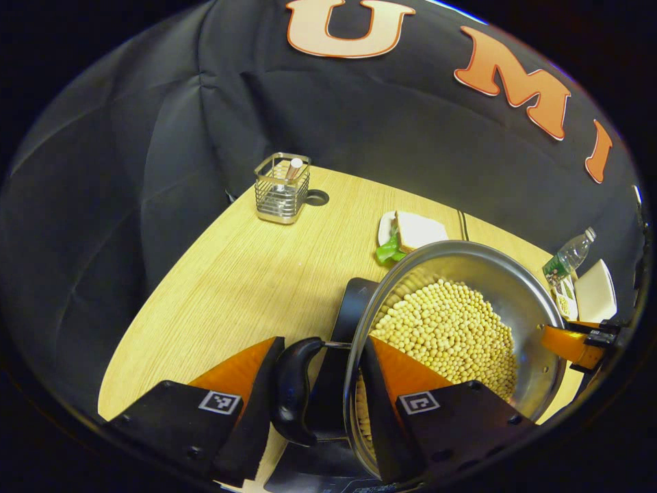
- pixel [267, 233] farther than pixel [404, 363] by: 0.285 m
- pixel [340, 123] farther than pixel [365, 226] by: 0.078 m
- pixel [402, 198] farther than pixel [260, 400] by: 0.483 m
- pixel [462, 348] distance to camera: 0.155 m
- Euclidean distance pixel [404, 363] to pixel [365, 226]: 0.357 m
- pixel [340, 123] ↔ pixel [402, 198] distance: 0.288 m
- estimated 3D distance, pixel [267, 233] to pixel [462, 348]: 0.355 m
